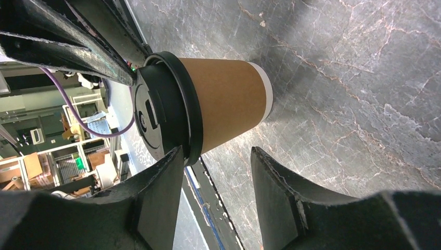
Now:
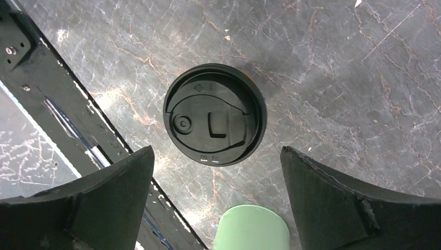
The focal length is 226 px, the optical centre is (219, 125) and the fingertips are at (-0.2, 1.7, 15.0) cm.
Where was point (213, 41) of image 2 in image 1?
[250, 32]
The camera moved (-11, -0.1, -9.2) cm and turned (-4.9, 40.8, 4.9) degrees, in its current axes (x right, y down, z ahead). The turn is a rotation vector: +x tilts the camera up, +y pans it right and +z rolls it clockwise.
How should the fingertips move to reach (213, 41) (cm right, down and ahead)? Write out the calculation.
In image 1: (250, 32)
Lens distortion: small
Corrected for the turn = (250, 32) rotated by (4.9, -40.8, -4.9) degrees = (57, -9)
Shift in x = 57 - 213 = -156 px
Pixels from centre = 57 - 219 = -162 px
Depth = (focal length * move right - pixels from centre * move ahead) / shift = (226 * (-11) - (-162) * (-9.2)) / (-156) = (-2486 - 1490.4) / (-156) = -3976.4 / (-156) = 25.5 cm
Right of the camera = (x - centre x) * depth / focal length = (213 - 219) * 25.5 / 226 = -0.7 cm
Down from the camera = (y - centre y) * depth / focal length = (41 - 125) * 25.5 / 226 = -9.5 cm
From the fingertips = (right, down, depth) - fingertips = (-0.7, -9.5, 25.5) - (-0.2, 1.7, 15.0) = (-0.5, -11.2, 10.5) cm
Between the fingers? no
